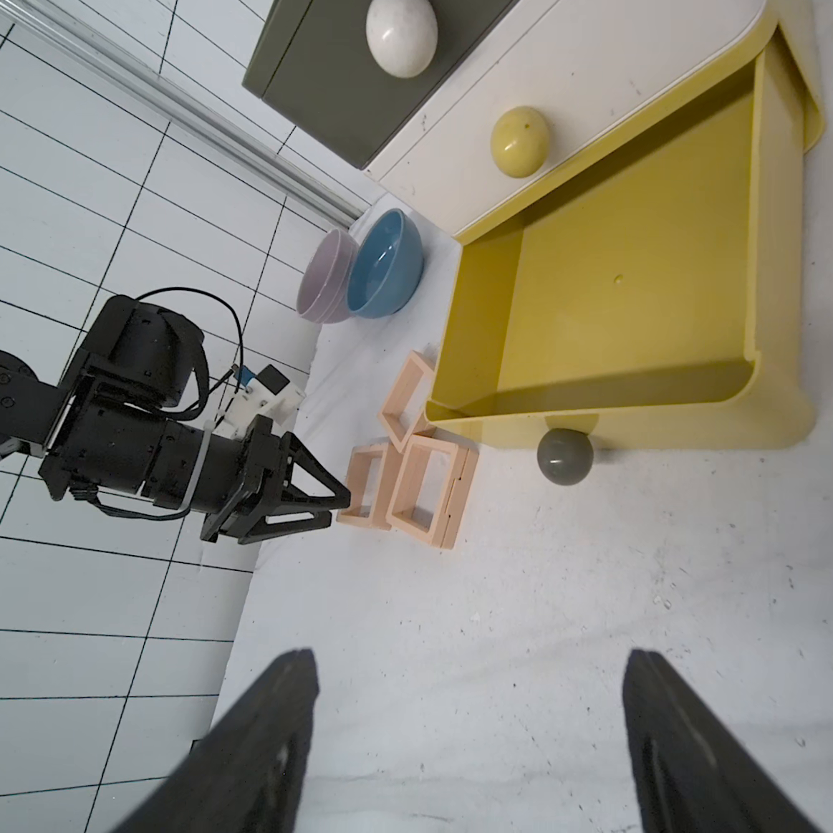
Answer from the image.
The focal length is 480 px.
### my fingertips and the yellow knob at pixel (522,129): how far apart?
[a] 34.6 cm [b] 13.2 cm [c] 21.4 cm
[c]

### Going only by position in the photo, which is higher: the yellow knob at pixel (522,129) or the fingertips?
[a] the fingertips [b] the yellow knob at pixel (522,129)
[b]

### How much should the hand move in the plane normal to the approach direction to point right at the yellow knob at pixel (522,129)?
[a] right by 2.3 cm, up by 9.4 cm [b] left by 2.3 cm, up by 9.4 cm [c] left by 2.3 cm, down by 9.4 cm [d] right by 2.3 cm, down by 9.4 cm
[a]

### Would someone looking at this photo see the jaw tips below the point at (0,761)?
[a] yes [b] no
[b]

